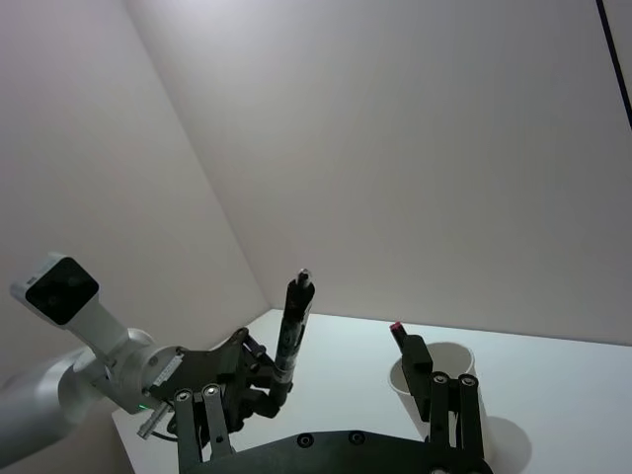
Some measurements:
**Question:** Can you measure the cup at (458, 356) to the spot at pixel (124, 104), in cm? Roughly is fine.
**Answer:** Somewhere around 89cm.

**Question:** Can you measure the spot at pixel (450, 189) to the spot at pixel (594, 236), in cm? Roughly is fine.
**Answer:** Somewhere around 20cm.

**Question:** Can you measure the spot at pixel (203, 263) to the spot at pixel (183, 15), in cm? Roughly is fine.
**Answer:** Somewhere around 61cm.

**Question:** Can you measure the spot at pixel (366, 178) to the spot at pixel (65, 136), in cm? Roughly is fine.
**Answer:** Somewhere around 64cm.

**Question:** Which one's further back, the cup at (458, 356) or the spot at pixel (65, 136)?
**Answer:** It would be the spot at pixel (65, 136).

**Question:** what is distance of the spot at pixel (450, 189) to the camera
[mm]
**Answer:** About 612mm from the camera.

